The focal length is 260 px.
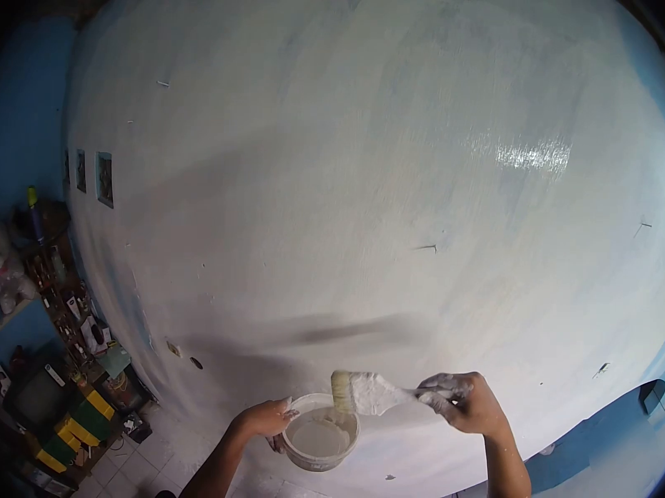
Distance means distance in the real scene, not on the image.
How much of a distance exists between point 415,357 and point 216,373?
70.9 cm

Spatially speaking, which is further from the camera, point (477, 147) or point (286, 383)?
point (286, 383)

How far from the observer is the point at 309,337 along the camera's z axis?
54.4cm

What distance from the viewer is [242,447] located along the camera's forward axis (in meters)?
0.289

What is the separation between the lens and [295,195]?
0.420 m

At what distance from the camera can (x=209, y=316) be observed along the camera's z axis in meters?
0.647

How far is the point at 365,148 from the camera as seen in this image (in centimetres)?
35.6

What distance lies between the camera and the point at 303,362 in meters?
0.584

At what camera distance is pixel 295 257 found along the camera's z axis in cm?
47.1

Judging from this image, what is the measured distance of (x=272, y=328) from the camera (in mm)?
571

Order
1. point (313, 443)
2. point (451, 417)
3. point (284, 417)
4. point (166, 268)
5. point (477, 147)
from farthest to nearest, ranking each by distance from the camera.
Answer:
1. point (166, 268)
2. point (313, 443)
3. point (284, 417)
4. point (477, 147)
5. point (451, 417)

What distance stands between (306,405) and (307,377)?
161 mm

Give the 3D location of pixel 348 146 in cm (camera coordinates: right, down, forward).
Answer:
(2.4, -15.3, 36.3)

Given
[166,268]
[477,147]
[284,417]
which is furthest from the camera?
[166,268]

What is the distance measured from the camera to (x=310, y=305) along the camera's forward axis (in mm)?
502

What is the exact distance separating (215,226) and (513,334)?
64.8 cm

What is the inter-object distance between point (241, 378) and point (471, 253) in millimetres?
767

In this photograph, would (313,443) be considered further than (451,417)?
Yes

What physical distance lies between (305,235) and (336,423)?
0.424 metres

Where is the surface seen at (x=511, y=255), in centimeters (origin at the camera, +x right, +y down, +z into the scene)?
(28.6, 0.8, 33.7)

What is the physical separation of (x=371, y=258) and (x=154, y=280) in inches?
27.77

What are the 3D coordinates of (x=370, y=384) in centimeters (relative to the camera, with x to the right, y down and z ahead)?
(5.0, 17.8, 30.0)

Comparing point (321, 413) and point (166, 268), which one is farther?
point (166, 268)
